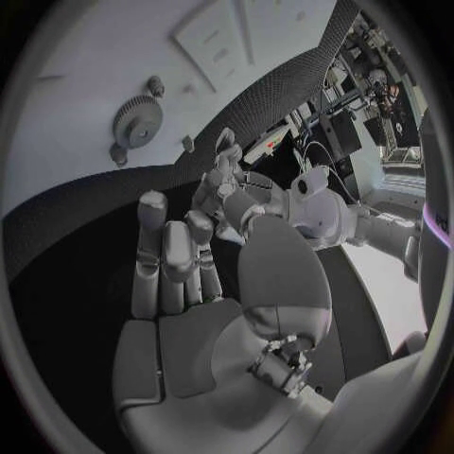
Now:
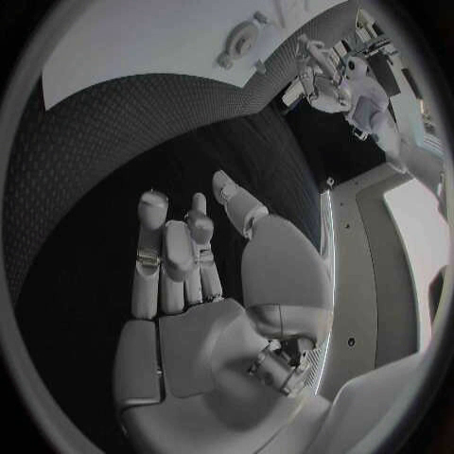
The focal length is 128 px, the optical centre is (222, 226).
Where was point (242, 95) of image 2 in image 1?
[177, 169]
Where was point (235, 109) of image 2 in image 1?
[172, 181]
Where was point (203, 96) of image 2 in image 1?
[113, 185]
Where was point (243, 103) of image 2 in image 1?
[183, 174]
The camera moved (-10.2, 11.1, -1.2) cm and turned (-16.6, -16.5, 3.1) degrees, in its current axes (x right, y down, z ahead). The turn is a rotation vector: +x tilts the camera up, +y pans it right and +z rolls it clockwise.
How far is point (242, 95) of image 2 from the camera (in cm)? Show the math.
Match in image 1: (177, 169)
Lens distortion: too large to triangulate
Depth ≈ 31.5 cm
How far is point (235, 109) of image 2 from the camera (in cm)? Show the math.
Match in image 1: (172, 181)
Lens distortion: too large to triangulate
Depth ≈ 37.9 cm
